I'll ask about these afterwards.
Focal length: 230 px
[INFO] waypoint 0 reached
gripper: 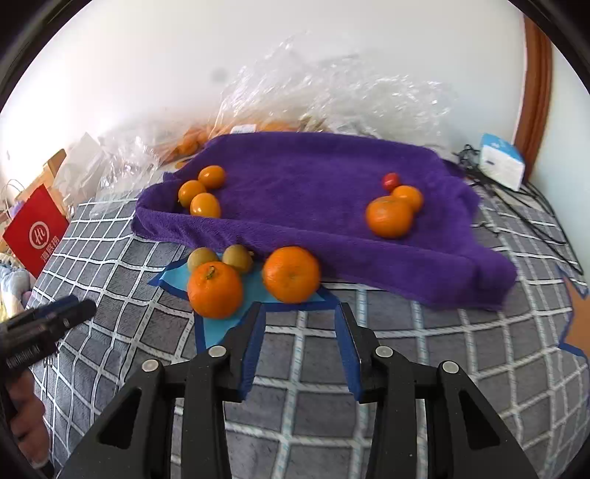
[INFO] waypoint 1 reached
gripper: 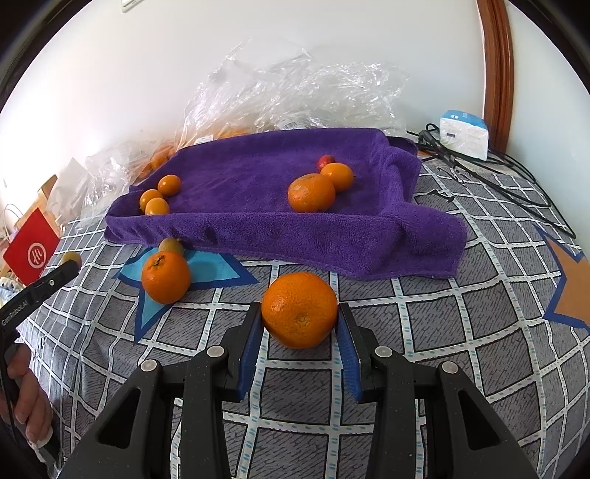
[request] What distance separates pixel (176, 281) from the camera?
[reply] Around 5.8 inches.
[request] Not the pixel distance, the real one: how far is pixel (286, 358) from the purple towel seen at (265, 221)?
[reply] Roughly 3.6 inches.
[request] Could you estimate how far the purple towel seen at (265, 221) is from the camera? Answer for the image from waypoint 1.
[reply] I'd say 6.1 inches.
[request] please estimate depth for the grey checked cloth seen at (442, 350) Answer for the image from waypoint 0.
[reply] 4.9 inches, roughly.
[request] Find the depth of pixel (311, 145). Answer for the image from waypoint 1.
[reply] Depth: 11.6 inches.
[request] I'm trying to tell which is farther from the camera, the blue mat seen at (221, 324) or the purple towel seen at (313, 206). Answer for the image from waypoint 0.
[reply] It would be the purple towel.
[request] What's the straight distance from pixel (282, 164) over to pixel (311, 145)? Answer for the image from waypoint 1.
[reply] It comes to 2.0 inches.
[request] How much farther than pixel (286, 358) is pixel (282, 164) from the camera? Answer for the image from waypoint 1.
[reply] I'd say 6.5 inches.
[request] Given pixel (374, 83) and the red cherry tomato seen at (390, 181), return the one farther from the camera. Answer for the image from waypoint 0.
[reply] Pixel (374, 83) is deeper.
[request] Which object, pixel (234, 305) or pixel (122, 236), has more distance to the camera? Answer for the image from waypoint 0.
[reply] Pixel (122, 236) is the farther one.
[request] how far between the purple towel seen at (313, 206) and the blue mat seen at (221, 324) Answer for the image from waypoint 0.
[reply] Roughly 5.7 inches.
